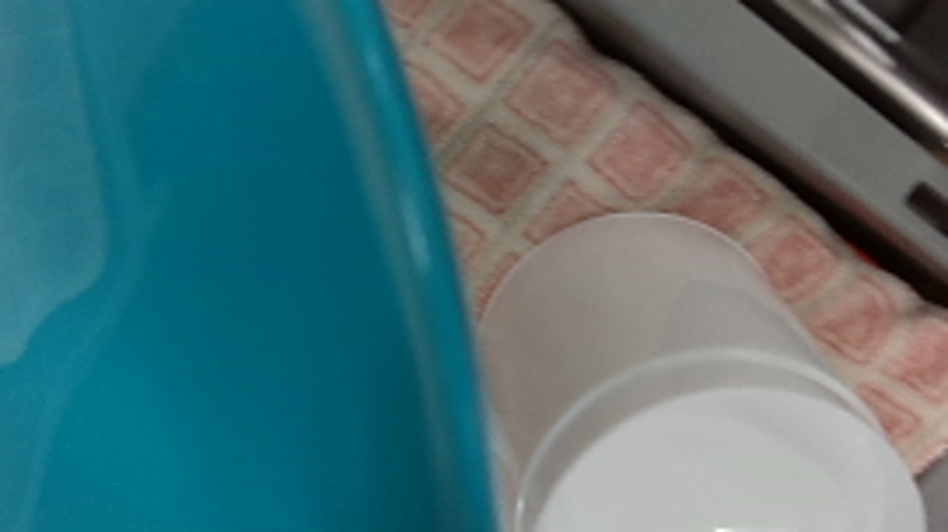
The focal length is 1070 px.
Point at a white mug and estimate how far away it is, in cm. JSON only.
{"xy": [711, 435], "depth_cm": 17.8}
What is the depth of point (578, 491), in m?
0.180
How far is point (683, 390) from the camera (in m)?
0.172
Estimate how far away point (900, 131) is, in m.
0.218
